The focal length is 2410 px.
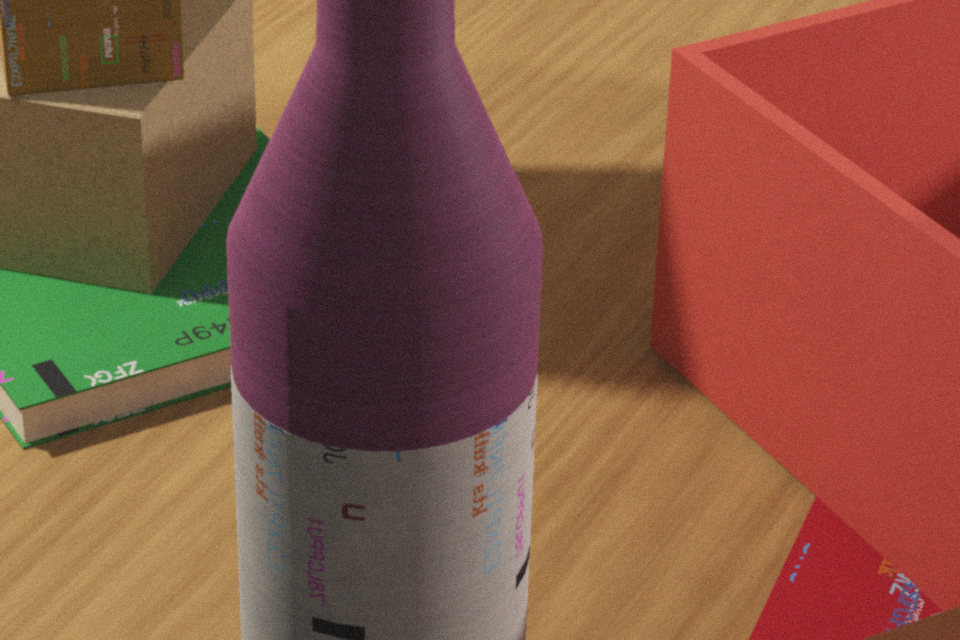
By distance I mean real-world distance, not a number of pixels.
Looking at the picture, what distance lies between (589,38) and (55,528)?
1.346 feet

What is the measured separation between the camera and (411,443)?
1.856 feet

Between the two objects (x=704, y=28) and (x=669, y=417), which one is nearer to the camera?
(x=669, y=417)

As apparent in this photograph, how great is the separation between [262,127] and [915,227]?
0.374 m

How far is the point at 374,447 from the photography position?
0.565m

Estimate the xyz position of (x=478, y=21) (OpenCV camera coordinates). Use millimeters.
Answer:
(-1, -137, 1101)

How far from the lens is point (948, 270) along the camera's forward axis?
706 mm

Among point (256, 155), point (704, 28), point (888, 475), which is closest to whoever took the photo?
point (888, 475)

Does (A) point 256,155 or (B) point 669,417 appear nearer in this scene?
(B) point 669,417

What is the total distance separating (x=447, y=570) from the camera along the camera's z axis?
0.590 metres

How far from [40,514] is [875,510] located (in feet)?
0.889

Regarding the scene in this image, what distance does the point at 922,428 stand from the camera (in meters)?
0.738

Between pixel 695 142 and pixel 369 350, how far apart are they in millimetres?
287

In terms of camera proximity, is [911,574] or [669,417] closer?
[911,574]

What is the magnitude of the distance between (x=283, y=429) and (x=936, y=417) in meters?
0.243

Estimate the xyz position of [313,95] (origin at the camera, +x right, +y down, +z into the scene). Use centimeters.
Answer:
(-3.8, -5.1, 54.5)

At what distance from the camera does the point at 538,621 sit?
29.41 inches

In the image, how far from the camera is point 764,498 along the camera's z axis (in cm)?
80.3

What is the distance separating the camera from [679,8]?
111.7 cm

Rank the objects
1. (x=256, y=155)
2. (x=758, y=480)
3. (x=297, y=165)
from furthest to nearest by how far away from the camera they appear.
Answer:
(x=256, y=155) → (x=758, y=480) → (x=297, y=165)

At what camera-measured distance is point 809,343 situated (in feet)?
2.563

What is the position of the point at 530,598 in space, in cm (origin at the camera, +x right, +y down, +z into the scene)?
(1.6, 8.8, 75.6)

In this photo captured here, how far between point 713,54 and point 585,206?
16.2 centimetres
